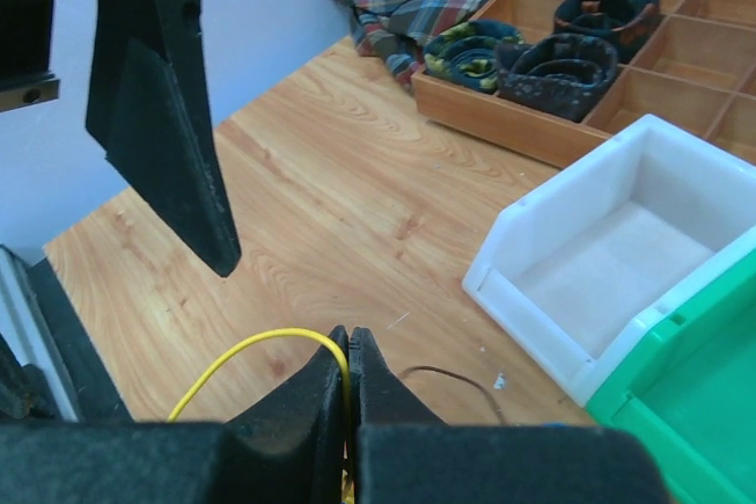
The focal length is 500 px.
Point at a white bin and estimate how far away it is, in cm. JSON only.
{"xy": [614, 242], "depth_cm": 39.6}
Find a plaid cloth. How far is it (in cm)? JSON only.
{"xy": [396, 26], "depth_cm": 59.5}
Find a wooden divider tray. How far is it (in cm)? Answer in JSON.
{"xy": [747, 70], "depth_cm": 44.6}
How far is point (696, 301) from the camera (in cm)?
27.4
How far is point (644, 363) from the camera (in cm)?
27.3
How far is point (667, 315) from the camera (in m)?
0.273
